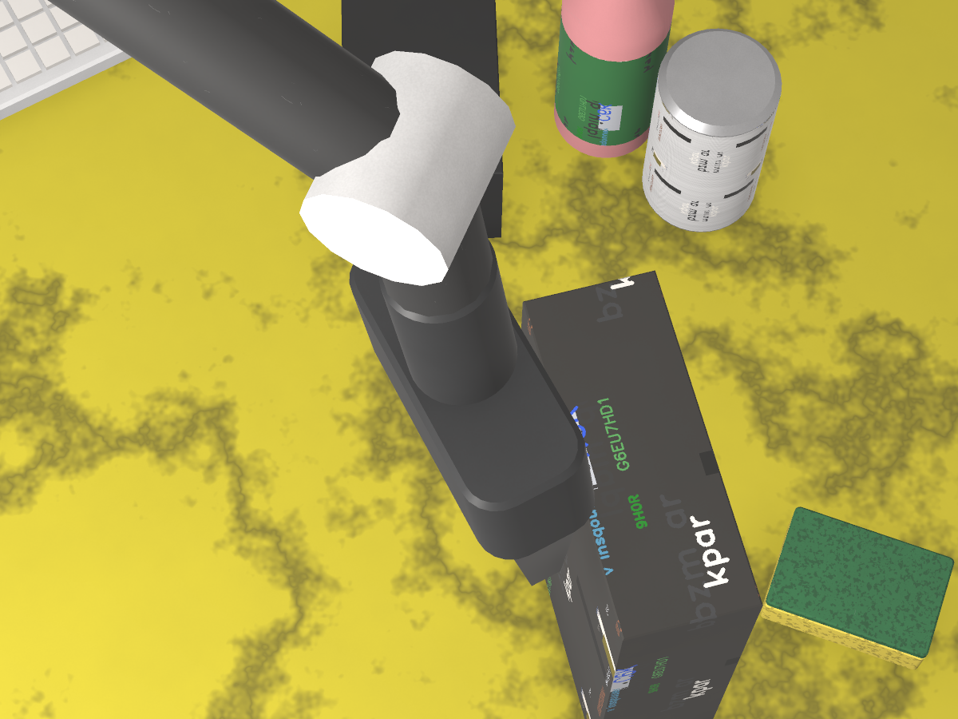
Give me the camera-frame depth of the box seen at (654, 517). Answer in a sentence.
The box seen at (654, 517) appears at a camera distance of 95.6 cm.
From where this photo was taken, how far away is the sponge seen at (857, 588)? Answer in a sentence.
The z-distance from the camera to the sponge seen at (857, 588) is 114.5 cm.
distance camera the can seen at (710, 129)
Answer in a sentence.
The photo places the can seen at (710, 129) at a depth of 114.8 cm.
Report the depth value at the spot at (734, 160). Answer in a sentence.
The camera sees the spot at (734, 160) at a depth of 117.6 cm.
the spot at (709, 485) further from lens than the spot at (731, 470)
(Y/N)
N
